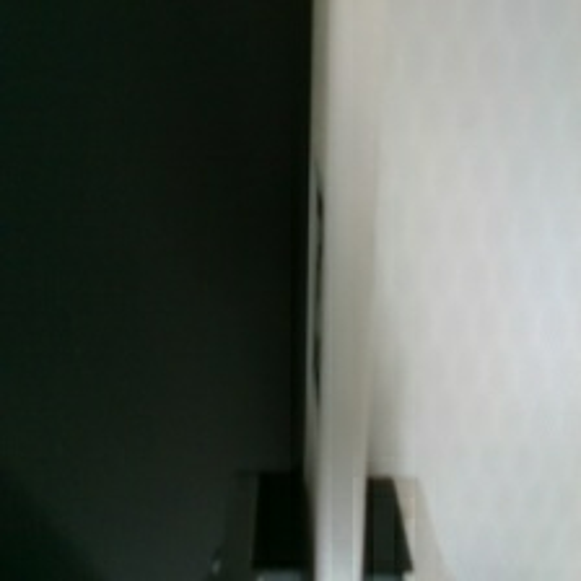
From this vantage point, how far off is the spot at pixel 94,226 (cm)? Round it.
Around 10 cm.
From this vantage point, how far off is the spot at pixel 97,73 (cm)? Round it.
Around 10 cm.
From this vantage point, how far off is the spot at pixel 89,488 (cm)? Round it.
Around 11 cm.
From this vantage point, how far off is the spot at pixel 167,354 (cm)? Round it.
Around 10 cm.
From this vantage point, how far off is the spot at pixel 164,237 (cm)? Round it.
Around 10 cm.
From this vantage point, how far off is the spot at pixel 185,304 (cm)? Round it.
Around 10 cm.
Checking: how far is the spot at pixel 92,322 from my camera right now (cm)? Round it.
Approximately 11 cm.
